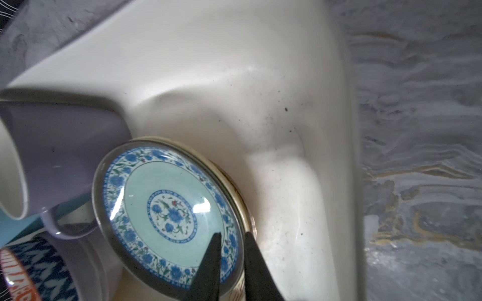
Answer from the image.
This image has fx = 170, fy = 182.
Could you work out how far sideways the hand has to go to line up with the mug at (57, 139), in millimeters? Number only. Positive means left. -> 136
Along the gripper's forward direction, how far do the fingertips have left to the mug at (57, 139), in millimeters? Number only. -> 61
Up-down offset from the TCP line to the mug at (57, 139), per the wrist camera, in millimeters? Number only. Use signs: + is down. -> -32
